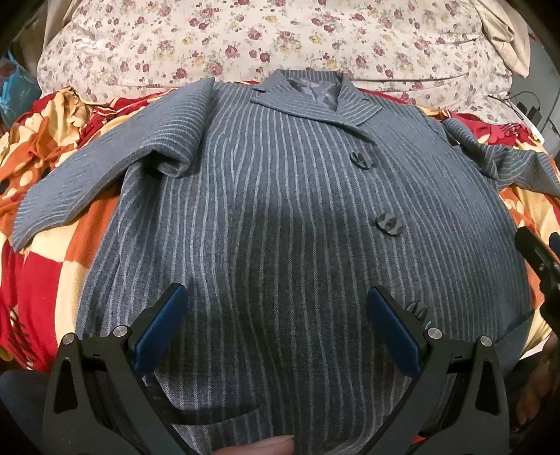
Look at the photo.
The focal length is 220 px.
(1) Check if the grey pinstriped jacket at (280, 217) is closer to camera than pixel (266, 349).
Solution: no
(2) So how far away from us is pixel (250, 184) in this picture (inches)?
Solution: 6.0 in
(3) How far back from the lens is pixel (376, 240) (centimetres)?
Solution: 12.9 cm
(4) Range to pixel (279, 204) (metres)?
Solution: 0.145 m
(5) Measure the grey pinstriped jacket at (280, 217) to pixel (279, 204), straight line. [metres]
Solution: 0.010 m
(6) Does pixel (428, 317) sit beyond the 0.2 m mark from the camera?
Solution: no
